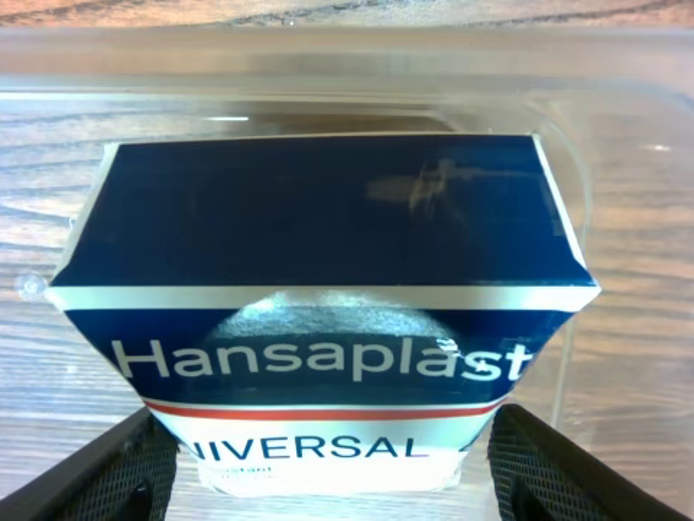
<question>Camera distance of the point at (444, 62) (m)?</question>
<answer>0.138 metres</answer>
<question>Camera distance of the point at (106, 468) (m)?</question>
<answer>0.068 metres</answer>
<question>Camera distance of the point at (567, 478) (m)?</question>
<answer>0.067 metres</answer>
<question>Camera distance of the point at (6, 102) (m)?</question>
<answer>0.141 metres</answer>
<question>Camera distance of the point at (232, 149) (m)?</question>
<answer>0.071 metres</answer>
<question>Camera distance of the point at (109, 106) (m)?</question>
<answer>0.142 metres</answer>
